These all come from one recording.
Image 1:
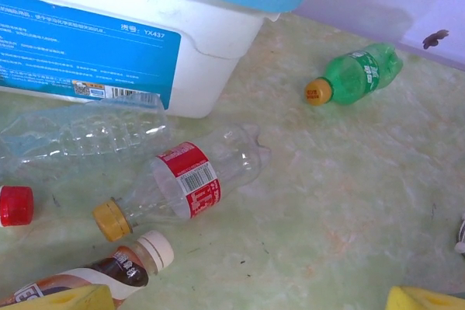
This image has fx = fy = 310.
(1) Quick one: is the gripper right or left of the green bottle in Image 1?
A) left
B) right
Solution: A)
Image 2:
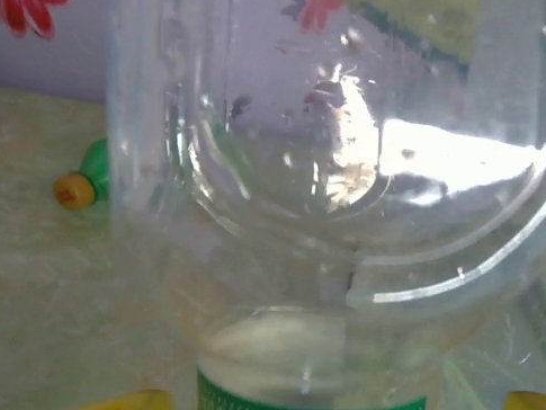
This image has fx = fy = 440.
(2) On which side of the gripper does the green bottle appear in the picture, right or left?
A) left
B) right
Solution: A)
